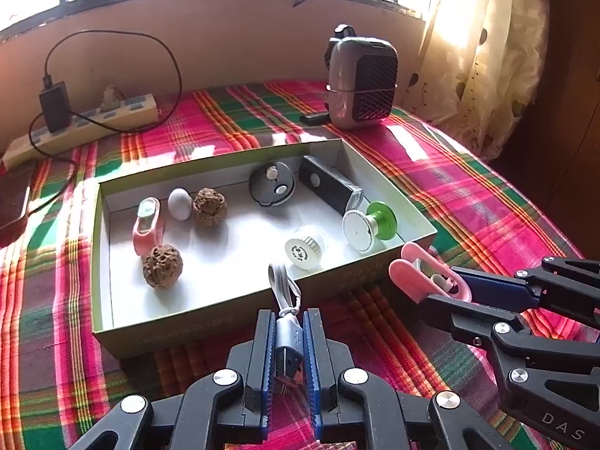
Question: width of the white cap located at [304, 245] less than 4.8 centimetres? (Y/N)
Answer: Y

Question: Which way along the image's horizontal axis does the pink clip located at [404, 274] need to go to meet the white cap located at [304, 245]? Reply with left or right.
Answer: left

